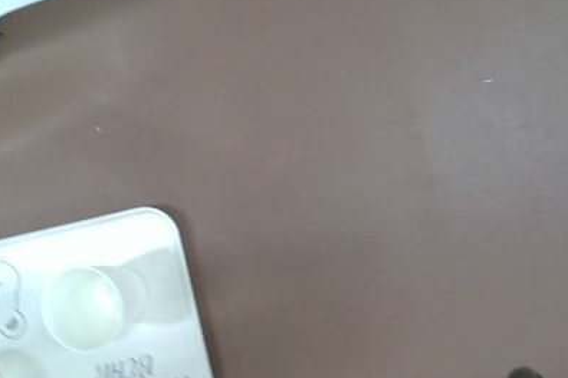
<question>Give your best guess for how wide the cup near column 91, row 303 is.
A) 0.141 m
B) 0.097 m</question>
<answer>B)</answer>
